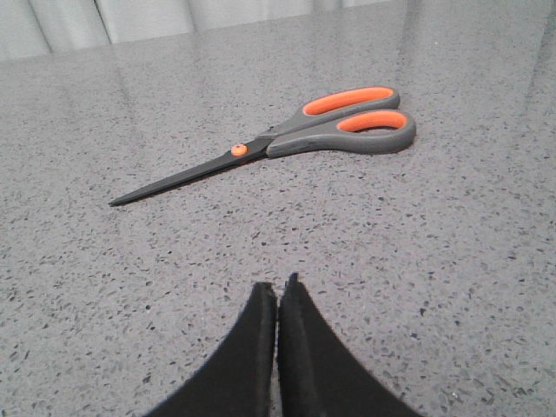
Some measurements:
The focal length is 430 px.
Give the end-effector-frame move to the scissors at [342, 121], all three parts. Roughly 4.5 cm right, 1.7 cm up and 18.1 cm forward.
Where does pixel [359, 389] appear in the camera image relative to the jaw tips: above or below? Pixel [359, 389] appears below the jaw tips in the camera image.
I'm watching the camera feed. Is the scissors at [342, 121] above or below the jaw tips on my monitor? The scissors at [342, 121] appears above the jaw tips in the picture.
